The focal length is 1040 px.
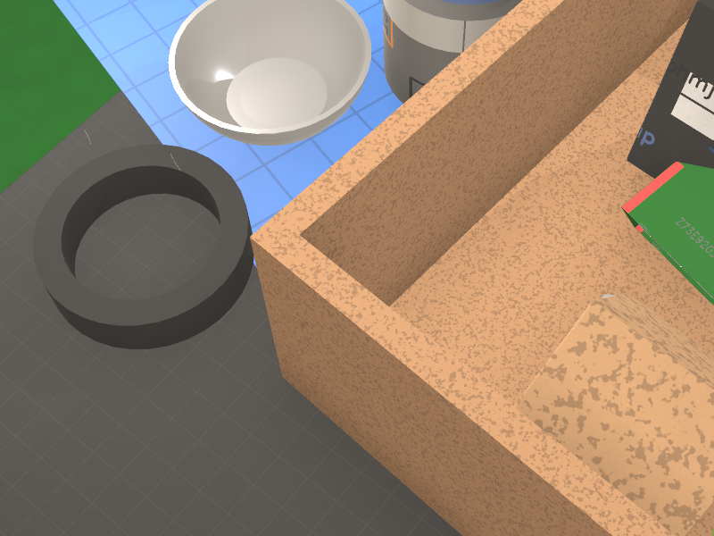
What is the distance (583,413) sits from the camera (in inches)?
15.16

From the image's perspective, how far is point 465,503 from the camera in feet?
1.329

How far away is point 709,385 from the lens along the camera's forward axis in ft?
1.209

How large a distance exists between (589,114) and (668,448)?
22.8 cm

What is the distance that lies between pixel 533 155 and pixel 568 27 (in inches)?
3.28

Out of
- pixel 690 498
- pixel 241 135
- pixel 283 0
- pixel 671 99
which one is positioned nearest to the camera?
pixel 690 498

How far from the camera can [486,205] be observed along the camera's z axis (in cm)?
51.3

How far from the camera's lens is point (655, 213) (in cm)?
48.5

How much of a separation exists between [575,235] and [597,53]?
0.290 ft

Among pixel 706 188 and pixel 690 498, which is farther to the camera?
pixel 706 188

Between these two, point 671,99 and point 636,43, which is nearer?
point 671,99

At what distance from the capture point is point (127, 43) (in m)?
0.590

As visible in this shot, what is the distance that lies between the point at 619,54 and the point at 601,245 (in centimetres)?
10.0

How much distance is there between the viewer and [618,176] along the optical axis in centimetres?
52.7

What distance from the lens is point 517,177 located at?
0.521 meters

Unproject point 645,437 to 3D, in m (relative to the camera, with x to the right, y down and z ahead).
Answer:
(0.104, 0.061, 0.376)

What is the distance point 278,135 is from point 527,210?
12.9 cm

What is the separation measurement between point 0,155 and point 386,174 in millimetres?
1403

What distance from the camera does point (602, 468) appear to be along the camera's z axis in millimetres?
383

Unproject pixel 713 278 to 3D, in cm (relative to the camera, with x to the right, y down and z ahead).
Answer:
(15.6, 0.4, 45.5)

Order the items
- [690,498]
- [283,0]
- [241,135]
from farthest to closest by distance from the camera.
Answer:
[283,0], [241,135], [690,498]

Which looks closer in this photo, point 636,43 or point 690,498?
point 690,498

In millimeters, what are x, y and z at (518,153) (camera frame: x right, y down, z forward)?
(78, -55, 501)
